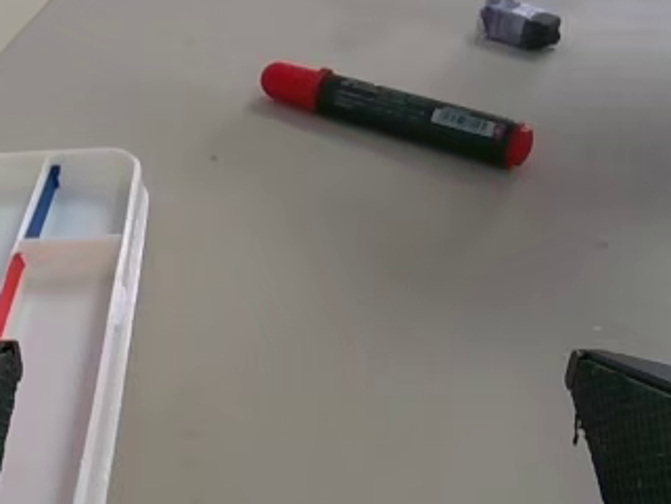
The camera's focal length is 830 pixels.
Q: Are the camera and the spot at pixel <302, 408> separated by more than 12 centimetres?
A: Yes
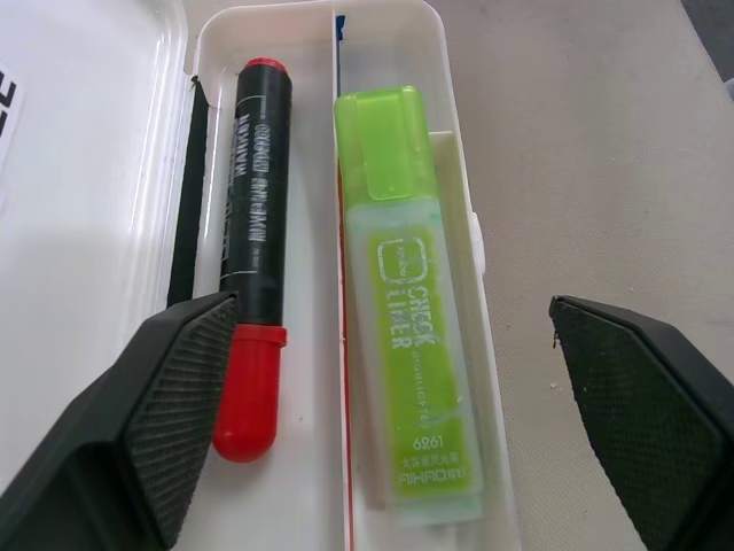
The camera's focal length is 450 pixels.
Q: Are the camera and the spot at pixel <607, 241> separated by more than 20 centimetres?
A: No
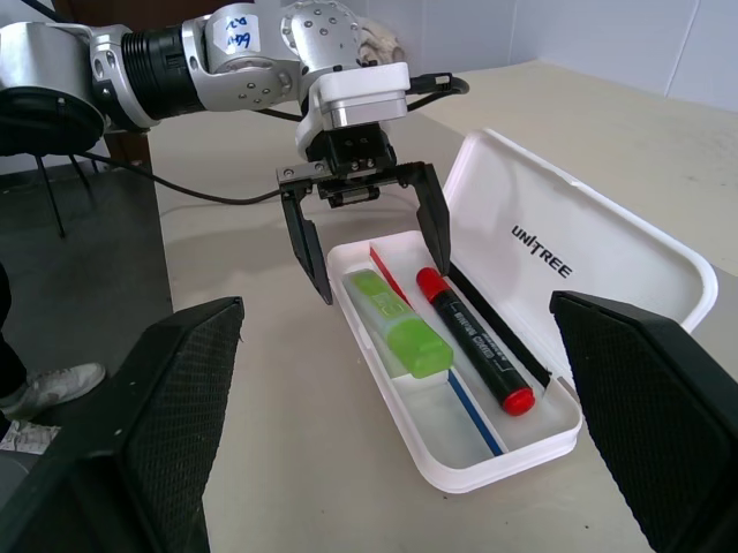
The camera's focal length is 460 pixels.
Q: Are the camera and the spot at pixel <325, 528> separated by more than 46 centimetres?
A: No
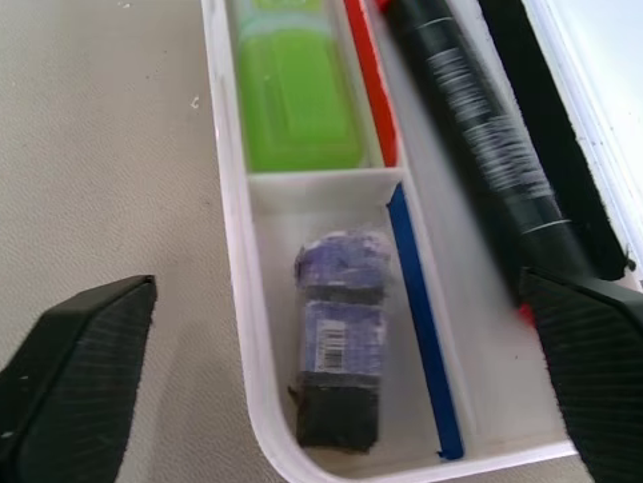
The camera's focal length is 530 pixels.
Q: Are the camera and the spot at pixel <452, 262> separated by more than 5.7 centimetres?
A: Yes
